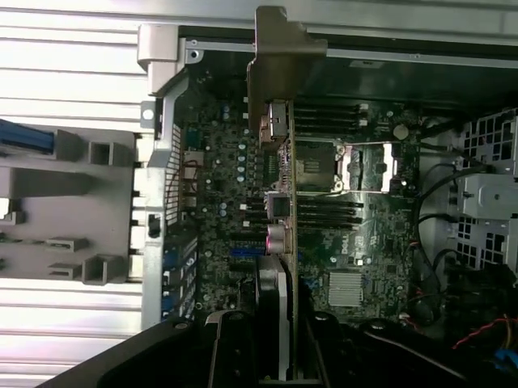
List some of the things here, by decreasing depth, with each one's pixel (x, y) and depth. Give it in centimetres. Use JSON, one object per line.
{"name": "gray plastic panel", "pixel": [99, 218], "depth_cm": 43.1}
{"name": "black cable", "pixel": [454, 151], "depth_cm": 42.8}
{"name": "black cable", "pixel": [437, 129], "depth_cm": 42.6}
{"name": "green computer motherboard", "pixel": [357, 162], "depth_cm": 41.2}
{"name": "black cable", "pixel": [443, 253], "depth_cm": 40.4}
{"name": "black cable", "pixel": [483, 168], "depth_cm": 35.9}

